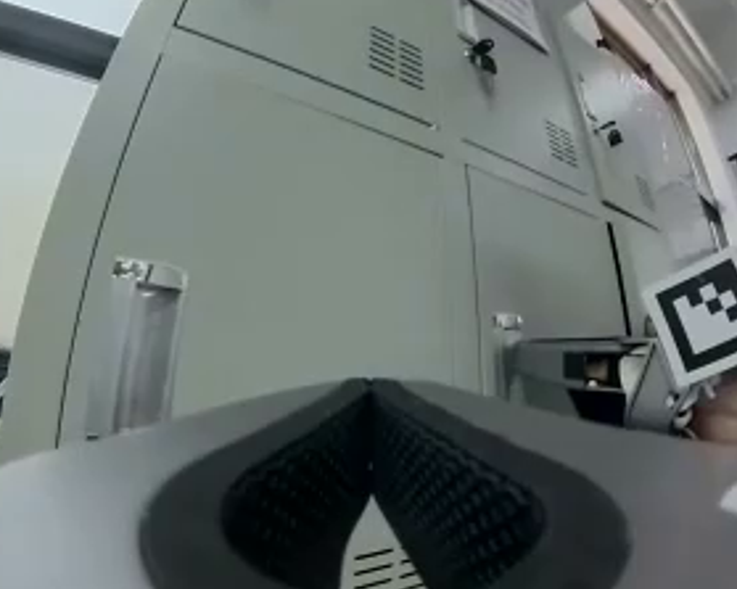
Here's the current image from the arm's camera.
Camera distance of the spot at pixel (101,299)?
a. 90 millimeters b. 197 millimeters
b. 197 millimeters
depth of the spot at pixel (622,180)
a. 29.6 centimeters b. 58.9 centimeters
b. 58.9 centimeters
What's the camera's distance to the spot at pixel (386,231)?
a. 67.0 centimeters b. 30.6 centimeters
b. 30.6 centimeters
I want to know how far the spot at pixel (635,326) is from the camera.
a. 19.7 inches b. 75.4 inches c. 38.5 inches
a. 19.7 inches
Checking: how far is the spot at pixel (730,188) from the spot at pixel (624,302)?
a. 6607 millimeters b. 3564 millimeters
a. 6607 millimeters
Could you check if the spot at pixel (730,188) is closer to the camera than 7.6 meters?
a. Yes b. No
a. Yes
